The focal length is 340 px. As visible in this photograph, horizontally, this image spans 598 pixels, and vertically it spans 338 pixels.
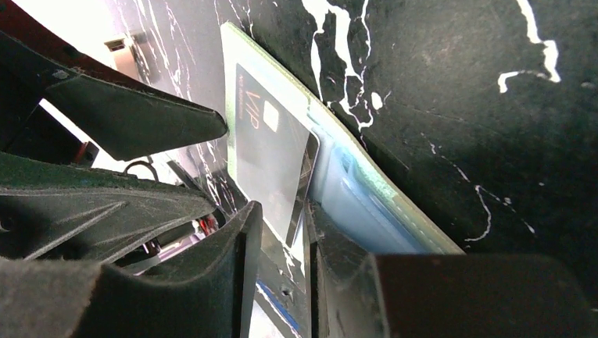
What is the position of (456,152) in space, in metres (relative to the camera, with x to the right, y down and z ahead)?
(0.037, -0.004, 0.079)

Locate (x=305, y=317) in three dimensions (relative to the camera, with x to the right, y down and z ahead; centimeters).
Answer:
(0.5, 11.2, 25.4)

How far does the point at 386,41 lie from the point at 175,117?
127 mm

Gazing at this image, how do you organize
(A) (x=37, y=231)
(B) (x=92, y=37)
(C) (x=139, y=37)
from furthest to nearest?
1. (B) (x=92, y=37)
2. (C) (x=139, y=37)
3. (A) (x=37, y=231)

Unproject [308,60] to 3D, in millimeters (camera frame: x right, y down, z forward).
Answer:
(3, -36, 111)

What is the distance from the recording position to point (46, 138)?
6.76 inches

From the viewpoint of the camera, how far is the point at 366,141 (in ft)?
0.34

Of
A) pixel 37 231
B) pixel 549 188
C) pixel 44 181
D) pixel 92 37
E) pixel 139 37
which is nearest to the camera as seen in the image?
pixel 549 188

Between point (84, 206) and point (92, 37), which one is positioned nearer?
point (84, 206)

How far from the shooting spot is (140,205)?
14.4cm

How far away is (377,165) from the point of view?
0.10 metres

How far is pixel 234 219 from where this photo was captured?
11.8 centimetres

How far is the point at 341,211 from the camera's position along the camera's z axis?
12.5 centimetres

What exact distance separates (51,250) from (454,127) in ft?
0.57

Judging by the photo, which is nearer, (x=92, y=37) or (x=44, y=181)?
(x=44, y=181)

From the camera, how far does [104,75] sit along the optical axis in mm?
162

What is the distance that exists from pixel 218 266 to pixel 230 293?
0.048 feet

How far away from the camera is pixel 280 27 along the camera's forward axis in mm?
117

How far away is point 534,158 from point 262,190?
0.461 ft

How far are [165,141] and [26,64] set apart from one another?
69 mm

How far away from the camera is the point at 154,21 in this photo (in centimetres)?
24.8

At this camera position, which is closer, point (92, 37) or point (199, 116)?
point (199, 116)

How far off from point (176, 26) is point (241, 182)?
0.11 m
